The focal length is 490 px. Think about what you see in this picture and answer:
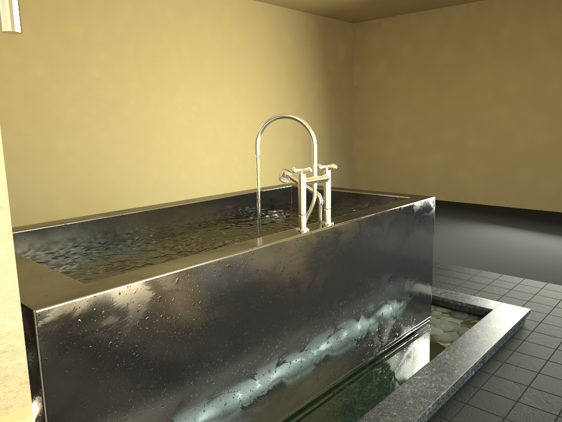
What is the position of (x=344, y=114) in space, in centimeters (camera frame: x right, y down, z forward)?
(101, -141, 770)

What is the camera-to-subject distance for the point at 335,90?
7.45m

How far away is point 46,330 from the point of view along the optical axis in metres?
1.18

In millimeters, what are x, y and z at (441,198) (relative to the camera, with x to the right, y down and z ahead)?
(2321, -79, 7037)

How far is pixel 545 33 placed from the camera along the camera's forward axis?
231 inches

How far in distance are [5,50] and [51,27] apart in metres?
0.46

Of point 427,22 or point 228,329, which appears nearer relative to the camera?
point 228,329

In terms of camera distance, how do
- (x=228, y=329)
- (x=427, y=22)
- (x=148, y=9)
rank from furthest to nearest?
(x=427, y=22) → (x=148, y=9) → (x=228, y=329)

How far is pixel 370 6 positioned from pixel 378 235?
511 cm

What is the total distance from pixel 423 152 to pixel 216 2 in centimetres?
357

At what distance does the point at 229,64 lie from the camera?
586 centimetres

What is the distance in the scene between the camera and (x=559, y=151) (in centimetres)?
593

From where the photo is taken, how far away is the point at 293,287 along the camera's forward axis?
6.10ft

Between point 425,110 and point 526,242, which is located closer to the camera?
point 526,242

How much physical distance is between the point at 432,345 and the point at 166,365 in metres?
1.58

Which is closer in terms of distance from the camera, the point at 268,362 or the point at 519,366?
the point at 268,362

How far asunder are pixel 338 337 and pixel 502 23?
5.58 m

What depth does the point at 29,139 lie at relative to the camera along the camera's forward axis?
168 inches

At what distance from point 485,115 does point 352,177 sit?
232cm

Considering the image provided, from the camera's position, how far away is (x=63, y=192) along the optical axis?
454 centimetres

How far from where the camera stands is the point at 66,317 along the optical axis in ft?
3.97

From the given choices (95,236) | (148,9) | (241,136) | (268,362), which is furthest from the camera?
(241,136)

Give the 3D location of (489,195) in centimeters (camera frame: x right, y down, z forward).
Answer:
(282, -10, 657)
